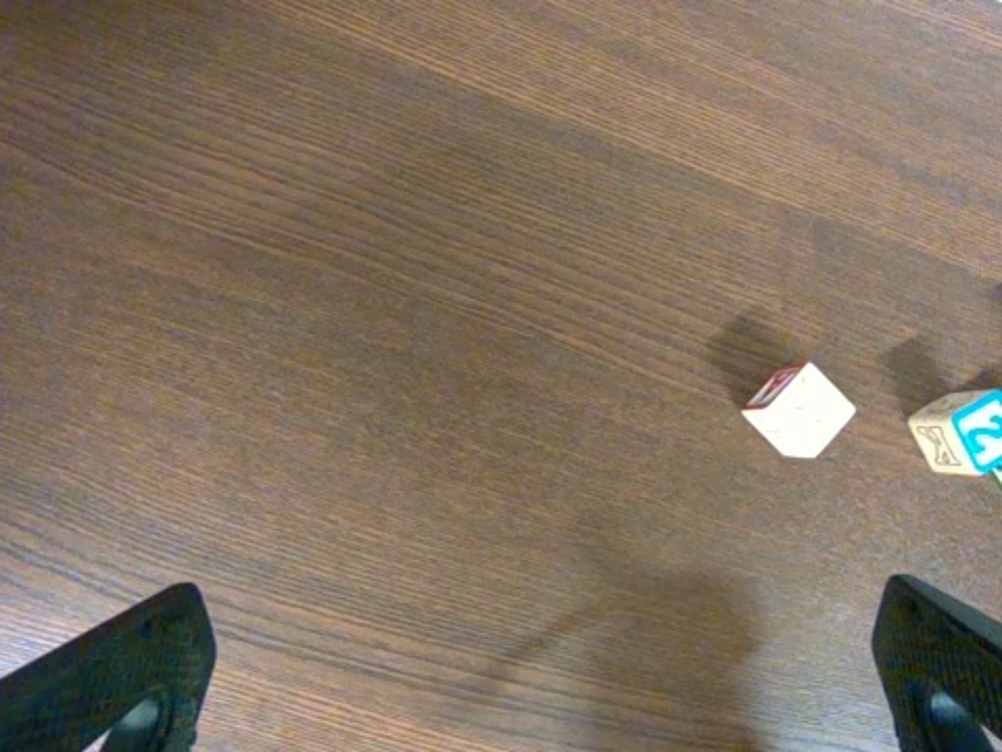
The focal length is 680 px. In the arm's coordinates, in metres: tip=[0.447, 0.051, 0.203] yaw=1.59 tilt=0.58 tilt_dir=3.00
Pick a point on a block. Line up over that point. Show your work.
Block: pixel (800, 410)
Going straight down, the gripper lands at: (493, 507)
Error right in the image ≈ 0.131 m
Error up in the image ≈ 0.044 m
Image right, in the arm's axes = (cos(yaw), sin(yaw)) = (cos(1.59), sin(1.59)) = (-0.019, 1.000)
Image up, in the arm's axes = (-sin(yaw), cos(yaw)) = (-1.000, -0.019)
Move = error right × image right + error up × image up = 0.131 × (-0.019, 1.000) + 0.044 × (-1.000, -0.019) = (-0.046, 0.130) m
Target = tip + move = (0.447, 0.051) + (-0.046, 0.130) = (0.401, 0.181) m
Length of the move = √((-0.046)² + 0.130²) = 0.138 m
Lined up already (within 0.02 m)? 0.138 ≥ 0.02, so no
